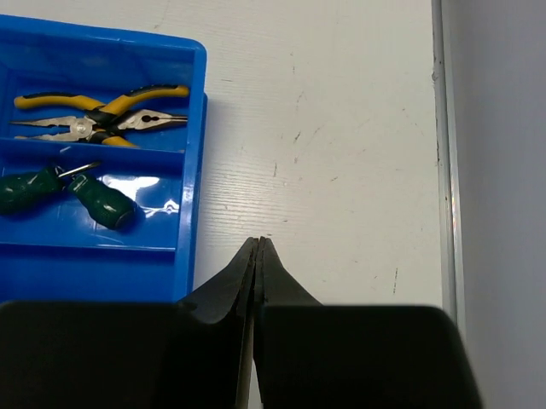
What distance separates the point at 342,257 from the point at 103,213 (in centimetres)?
23.1

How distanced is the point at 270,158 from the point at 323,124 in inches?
2.77

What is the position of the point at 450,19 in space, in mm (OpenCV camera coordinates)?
(222, -240, 414)

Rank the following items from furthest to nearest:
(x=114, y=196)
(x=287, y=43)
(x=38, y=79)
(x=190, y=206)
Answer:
(x=287, y=43) > (x=38, y=79) > (x=114, y=196) > (x=190, y=206)

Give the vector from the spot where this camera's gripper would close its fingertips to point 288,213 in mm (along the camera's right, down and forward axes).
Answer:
(22, -13, 194)

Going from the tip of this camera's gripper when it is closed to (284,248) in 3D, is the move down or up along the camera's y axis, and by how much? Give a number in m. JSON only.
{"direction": "down", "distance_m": 0.023}

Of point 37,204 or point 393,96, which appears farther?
point 393,96

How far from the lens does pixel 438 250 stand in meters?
0.361

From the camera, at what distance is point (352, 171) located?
0.360 m

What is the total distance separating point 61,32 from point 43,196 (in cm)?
13.8

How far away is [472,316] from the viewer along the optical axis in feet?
1.174

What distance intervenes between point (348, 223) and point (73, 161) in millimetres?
273

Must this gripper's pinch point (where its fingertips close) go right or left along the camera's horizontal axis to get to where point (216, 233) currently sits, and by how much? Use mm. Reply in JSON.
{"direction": "left", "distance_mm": 50}

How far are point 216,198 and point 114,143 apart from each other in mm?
106

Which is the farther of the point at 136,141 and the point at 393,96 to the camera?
the point at 393,96

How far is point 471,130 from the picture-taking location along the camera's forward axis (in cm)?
39.5

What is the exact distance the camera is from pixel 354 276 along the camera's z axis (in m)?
0.344

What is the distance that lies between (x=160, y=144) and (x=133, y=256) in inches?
4.48

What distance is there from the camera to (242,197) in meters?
0.339

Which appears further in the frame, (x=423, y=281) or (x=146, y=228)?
(x=423, y=281)

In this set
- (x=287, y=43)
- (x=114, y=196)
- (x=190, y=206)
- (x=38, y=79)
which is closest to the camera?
(x=190, y=206)

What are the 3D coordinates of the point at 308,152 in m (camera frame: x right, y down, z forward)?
(0.038, -0.060, 0.356)

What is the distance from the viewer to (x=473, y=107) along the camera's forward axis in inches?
15.70

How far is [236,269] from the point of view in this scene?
0.349 feet

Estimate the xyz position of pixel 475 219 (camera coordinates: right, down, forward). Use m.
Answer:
(0.228, 0.011, 0.373)

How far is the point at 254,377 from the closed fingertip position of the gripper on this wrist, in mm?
90

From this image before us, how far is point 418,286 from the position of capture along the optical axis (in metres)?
0.351
